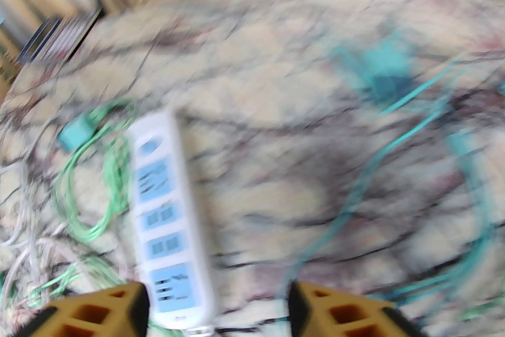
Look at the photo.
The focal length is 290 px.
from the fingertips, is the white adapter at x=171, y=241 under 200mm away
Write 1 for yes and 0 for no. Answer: 1
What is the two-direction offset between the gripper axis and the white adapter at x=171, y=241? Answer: 39mm left / 79mm down
